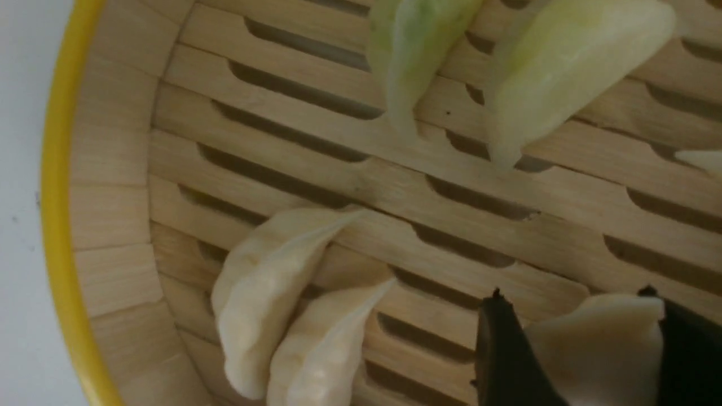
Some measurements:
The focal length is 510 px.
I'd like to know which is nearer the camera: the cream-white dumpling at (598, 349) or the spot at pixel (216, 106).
the cream-white dumpling at (598, 349)
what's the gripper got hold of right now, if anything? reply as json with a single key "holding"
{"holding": "a white dumpling"}
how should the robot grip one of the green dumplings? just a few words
gently, so it doesn't squash or tear
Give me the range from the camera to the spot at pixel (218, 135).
16.6 cm
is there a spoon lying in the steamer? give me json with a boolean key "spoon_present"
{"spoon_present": false}
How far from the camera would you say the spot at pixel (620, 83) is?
13.7 cm
